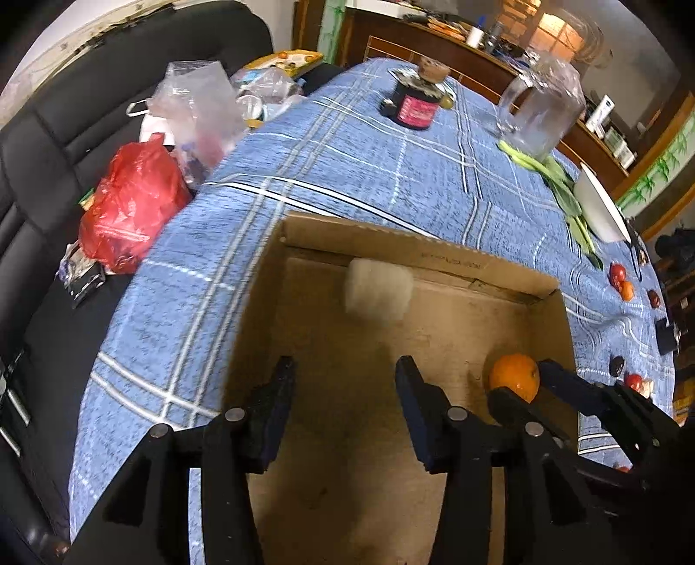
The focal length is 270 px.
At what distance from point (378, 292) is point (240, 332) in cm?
8.0

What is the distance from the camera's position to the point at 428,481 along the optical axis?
11.8 centimetres

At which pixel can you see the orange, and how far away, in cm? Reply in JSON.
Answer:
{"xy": [515, 376], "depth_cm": 12.9}

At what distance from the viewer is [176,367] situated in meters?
0.115

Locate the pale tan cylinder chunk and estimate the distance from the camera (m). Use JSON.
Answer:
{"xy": [378, 289], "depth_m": 0.151}

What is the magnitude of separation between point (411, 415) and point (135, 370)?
14.0 cm

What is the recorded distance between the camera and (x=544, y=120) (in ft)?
0.776

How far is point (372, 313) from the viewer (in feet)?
0.501

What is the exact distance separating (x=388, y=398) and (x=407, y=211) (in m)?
0.127

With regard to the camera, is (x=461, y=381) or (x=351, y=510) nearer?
(x=351, y=510)

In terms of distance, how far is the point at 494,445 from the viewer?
2.42 inches

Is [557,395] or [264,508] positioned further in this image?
[557,395]

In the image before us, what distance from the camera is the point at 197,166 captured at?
18.33 inches

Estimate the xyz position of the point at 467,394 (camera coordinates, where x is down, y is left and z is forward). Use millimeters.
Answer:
(63, -75, 145)

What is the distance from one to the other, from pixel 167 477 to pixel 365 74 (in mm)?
471

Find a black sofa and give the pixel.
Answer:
(47, 188)

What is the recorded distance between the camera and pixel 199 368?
0.120m

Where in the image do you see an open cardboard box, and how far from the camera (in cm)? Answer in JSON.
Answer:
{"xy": [417, 252], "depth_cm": 14.9}

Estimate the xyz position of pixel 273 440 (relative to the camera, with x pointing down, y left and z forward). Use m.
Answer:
(0.046, 0.023, 0.073)

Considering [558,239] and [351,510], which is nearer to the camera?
[351,510]

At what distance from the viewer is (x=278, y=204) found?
168 millimetres
